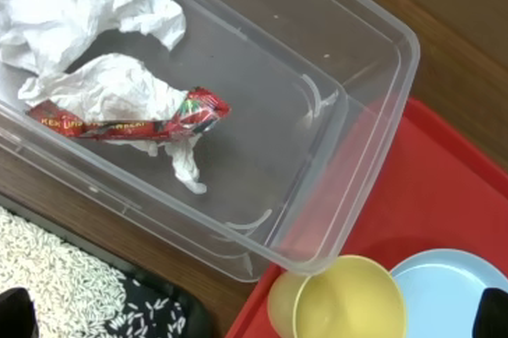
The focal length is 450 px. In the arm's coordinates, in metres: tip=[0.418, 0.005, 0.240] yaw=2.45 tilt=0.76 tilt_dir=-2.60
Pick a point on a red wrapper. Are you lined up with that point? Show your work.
Red wrapper: at (204, 109)
Going straight down, the gripper lands at: (152, 280)
Error right in the picture ~ 0.022 m
Error up in the picture ~ 0.112 m
Picture right, in the arm's axes = (cos(yaw), sin(yaw)) = (cos(2.45), sin(2.45)) = (-0.770, 0.638)
Picture up, in the arm's axes = (-sin(yaw), cos(yaw)) = (-0.638, -0.770)
Move = error right * picture right + error up * picture up = 0.022 * (-0.770, 0.638) + 0.112 * (-0.638, -0.770) = (-0.088, -0.072) m
Goal = tip + move = (0.418, 0.005) + (-0.088, -0.072) = (0.330, -0.067) m
Distance to move = sqrt((-0.088)**2 + (-0.072)**2) = 0.114 m
Lined up (within 0.02 m)? 0.114 >= 0.02, so no
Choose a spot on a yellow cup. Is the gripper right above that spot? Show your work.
Yellow cup: at (337, 310)
Going straight down, the gripper lands at: (152, 280)
Error right in the picture ~ 0.131 m
Error up in the picture ~ -0.020 m
Picture right, in the arm's axes = (cos(yaw), sin(yaw)) = (cos(2.45), sin(2.45)) = (-0.770, 0.638)
Picture up, in the arm's axes = (-sin(yaw), cos(yaw)) = (-0.638, -0.770)
Move = error right * picture right + error up * picture up = 0.131 * (-0.770, 0.638) + (-0.020) * (-0.638, -0.770) = (-0.088, 0.099) m
Goal = tip + move = (0.418, 0.005) + (-0.088, 0.099) = (0.330, 0.104) m
Distance to move = sqrt((-0.088)**2 + 0.099**2) = 0.132 m
Lined up (within 0.02 m)? 0.132 >= 0.02, so no
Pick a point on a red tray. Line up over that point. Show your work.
Red tray: at (445, 201)
Going straight down, the gripper lands at: (152, 280)
Error right in the picture ~ 0.260 m
Error up in the picture ~ 0.071 m
Picture right, in the arm's axes = (cos(yaw), sin(yaw)) = (cos(2.45), sin(2.45)) = (-0.770, 0.638)
Picture up, in the arm's axes = (-sin(yaw), cos(yaw)) = (-0.638, -0.770)
Move = error right * picture right + error up * picture up = 0.260 * (-0.770, 0.638) + 0.071 * (-0.638, -0.770) = (-0.245, 0.111) m
Goal = tip + move = (0.418, 0.005) + (-0.245, 0.111) = (0.173, 0.116) m
Distance to move = sqrt((-0.245)**2 + 0.111**2) = 0.269 m
Lined up already (within 0.02 m)? 0.269 >= 0.02, so no
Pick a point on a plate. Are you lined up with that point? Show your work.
Plate: at (443, 277)
Going straight down, the gripper lands at: (152, 280)
Error right in the picture ~ 0.249 m
Error up in the picture ~ 0.004 m
Picture right, in the arm's axes = (cos(yaw), sin(yaw)) = (cos(2.45), sin(2.45)) = (-0.770, 0.638)
Picture up, in the arm's axes = (-sin(yaw), cos(yaw)) = (-0.638, -0.770)
Move = error right * picture right + error up * picture up = 0.249 * (-0.770, 0.638) + 0.004 * (-0.638, -0.770) = (-0.194, 0.156) m
Goal = tip + move = (0.418, 0.005) + (-0.194, 0.156) = (0.224, 0.161) m
Distance to move = sqrt((-0.194)**2 + 0.156**2) = 0.249 m
Lined up (within 0.02 m)? 0.249 >= 0.02, so no
